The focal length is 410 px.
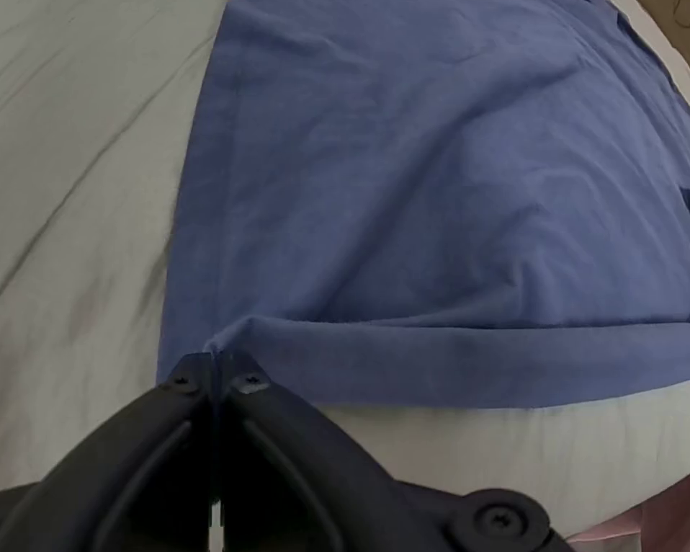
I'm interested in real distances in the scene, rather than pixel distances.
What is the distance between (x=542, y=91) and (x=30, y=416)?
36.9 cm

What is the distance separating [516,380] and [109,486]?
0.16 m

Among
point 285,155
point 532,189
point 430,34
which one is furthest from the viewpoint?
point 430,34

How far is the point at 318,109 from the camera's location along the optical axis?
19.9 centimetres

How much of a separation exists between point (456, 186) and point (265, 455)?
167 millimetres

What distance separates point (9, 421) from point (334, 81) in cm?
22.3

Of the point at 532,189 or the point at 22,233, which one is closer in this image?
the point at 22,233

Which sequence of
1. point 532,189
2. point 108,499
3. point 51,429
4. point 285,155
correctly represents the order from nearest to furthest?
point 108,499
point 51,429
point 285,155
point 532,189

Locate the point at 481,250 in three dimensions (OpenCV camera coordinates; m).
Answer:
(0.066, -0.010, 0.194)

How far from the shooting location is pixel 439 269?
0.603 feet

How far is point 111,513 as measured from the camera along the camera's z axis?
0.05m

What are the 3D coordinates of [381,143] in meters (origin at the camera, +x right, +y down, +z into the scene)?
(0.020, -0.065, 0.201)

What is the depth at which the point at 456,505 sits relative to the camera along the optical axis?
6.8cm

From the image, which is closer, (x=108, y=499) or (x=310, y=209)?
(x=108, y=499)

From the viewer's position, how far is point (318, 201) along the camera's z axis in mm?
176

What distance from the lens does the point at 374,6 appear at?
10.30 inches

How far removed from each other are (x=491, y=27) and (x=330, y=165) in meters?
0.24

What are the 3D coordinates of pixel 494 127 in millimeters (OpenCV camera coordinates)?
(97, -85, 239)

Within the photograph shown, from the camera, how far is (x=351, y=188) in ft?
0.60

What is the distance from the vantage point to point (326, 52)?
219 millimetres

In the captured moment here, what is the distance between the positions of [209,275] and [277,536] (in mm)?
99

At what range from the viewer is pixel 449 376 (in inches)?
6.51

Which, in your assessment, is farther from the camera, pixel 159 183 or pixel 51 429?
pixel 159 183
